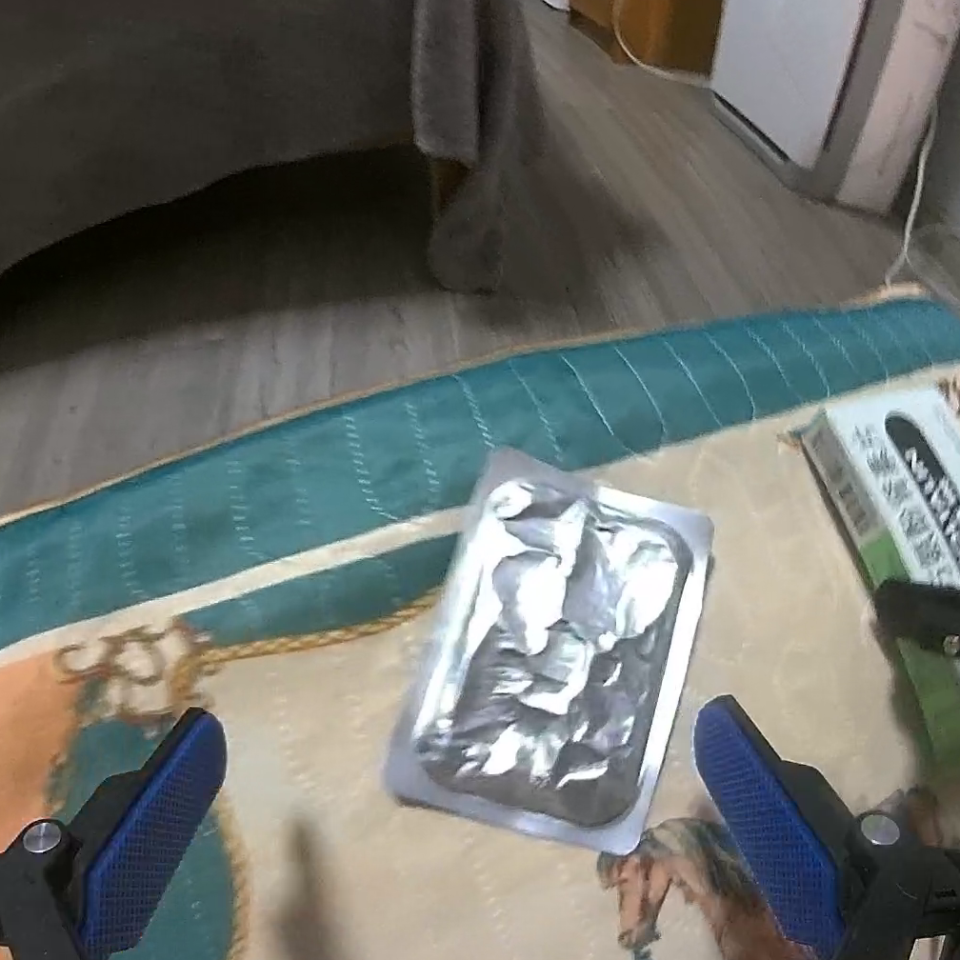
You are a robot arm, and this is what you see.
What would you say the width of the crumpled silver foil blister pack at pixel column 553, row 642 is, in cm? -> 6.5 centimeters
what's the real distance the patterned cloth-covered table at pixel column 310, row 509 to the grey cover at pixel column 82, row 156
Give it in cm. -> 54.2 centimeters
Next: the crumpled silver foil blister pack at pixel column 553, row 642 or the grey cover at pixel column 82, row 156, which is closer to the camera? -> The crumpled silver foil blister pack
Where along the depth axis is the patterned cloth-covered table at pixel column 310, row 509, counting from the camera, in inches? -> 6.4 inches
